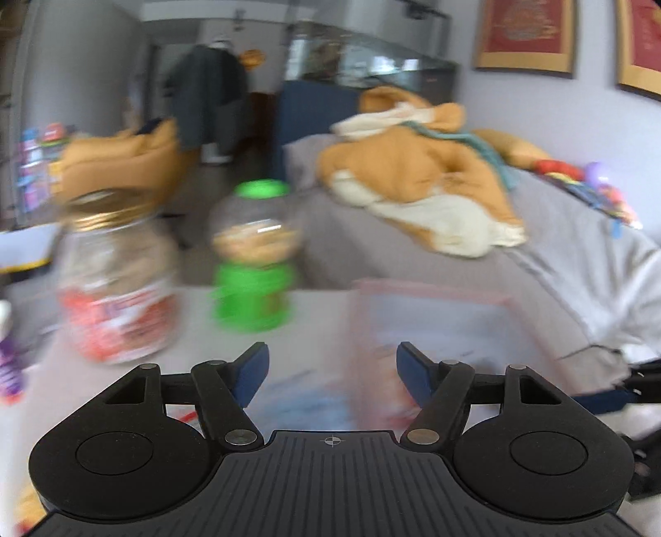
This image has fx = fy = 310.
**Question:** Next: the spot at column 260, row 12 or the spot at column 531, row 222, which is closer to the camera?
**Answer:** the spot at column 531, row 222

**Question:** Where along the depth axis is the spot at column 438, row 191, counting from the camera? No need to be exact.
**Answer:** 89 cm

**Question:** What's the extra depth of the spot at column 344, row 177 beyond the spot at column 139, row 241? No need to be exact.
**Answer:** 78 cm

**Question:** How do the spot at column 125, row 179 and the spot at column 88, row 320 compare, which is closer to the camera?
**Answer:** the spot at column 88, row 320

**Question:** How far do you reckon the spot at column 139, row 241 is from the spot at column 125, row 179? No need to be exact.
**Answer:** 120 cm

